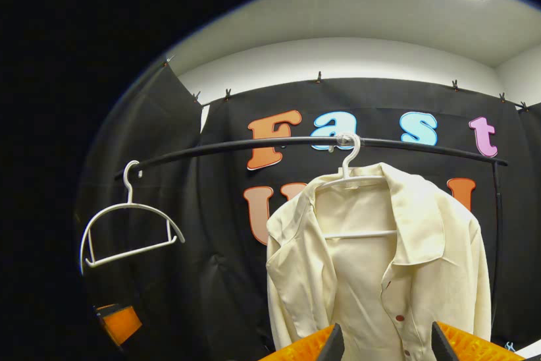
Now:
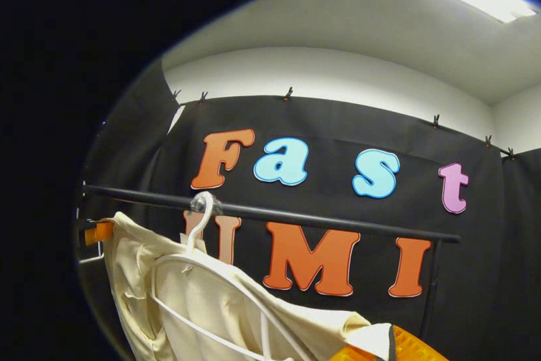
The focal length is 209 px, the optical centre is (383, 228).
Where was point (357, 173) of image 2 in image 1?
[403, 132]
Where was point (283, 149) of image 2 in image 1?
[332, 122]
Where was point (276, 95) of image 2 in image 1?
[307, 80]
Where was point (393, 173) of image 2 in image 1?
[433, 129]
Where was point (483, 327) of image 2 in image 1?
[532, 261]
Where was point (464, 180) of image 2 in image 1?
[491, 129]
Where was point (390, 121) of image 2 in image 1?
[417, 88]
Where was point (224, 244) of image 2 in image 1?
hidden
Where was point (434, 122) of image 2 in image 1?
[454, 86]
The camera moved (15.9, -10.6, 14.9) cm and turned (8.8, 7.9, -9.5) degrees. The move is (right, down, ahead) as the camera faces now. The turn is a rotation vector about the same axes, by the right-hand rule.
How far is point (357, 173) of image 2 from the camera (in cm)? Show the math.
Same point in image 1: (403, 132)
Lens distortion: too large to triangulate
Estimated depth ≈ 87.1 cm
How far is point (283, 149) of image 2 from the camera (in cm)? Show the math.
Same point in image 1: (332, 122)
Lens distortion: too large to triangulate
Estimated depth ≈ 79.1 cm
